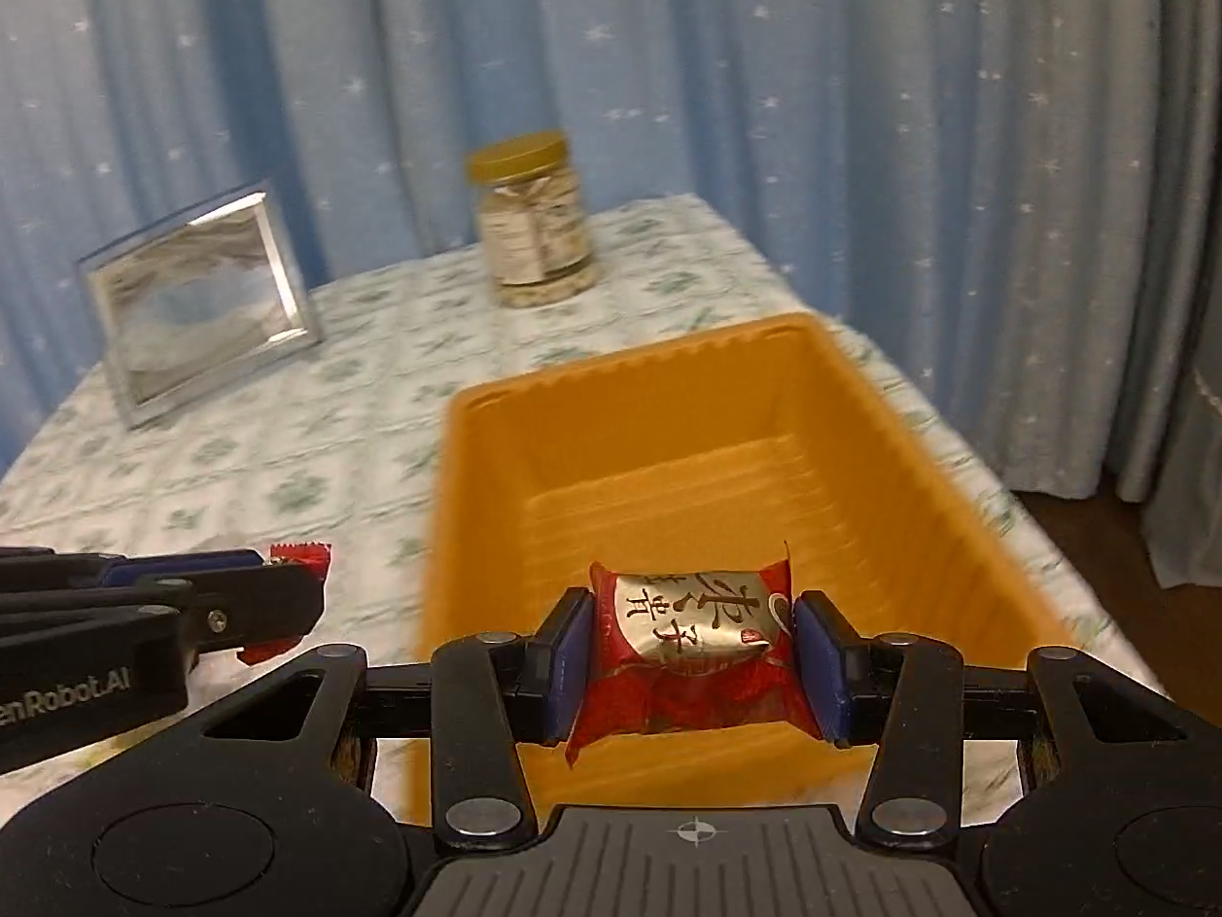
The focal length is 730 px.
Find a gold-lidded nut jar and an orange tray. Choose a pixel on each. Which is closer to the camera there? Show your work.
Gold-lidded nut jar: at (532, 223), depth ~ 59.5 cm
Orange tray: at (726, 446), depth ~ 42.6 cm
Comparison: 42.6 < 59.5
Answer: orange tray
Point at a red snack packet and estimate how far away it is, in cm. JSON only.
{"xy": [694, 649], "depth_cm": 12.6}
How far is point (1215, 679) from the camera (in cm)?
99.2
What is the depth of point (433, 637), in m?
0.250
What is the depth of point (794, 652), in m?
0.127
